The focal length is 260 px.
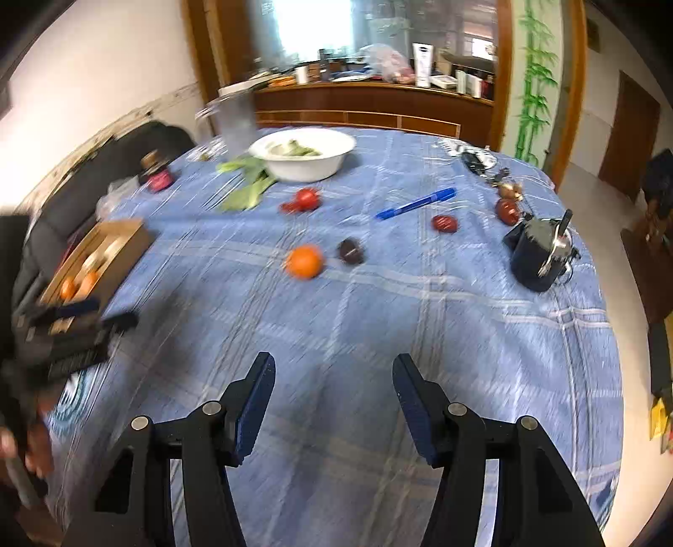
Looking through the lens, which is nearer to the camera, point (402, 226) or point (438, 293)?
point (438, 293)

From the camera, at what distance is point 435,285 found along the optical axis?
219 millimetres

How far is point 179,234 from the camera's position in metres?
0.315

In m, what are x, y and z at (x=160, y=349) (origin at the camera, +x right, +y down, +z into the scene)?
(-0.165, 0.057, 0.203)

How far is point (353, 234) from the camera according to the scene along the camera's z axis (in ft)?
0.884

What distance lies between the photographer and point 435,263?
23.4 centimetres

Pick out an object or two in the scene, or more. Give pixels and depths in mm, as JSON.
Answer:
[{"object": "dark fruit", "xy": [351, 250], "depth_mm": 235}, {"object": "blue pen", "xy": [416, 203], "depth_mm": 296}]

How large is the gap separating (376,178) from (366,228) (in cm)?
12.5

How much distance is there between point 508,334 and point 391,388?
110mm

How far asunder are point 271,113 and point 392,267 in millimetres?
1067

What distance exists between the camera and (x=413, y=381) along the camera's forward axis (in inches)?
3.56

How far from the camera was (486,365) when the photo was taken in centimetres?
16.6

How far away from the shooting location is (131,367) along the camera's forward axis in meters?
0.189

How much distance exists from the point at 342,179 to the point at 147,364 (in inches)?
13.25

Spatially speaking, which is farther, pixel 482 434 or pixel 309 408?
pixel 309 408

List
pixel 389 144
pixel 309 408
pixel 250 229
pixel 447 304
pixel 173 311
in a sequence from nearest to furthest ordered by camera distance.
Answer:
pixel 309 408 < pixel 447 304 < pixel 173 311 < pixel 250 229 < pixel 389 144

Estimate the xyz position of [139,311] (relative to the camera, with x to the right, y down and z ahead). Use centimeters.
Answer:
(-22.1, 2.4, 23.4)

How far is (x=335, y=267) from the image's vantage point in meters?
0.247
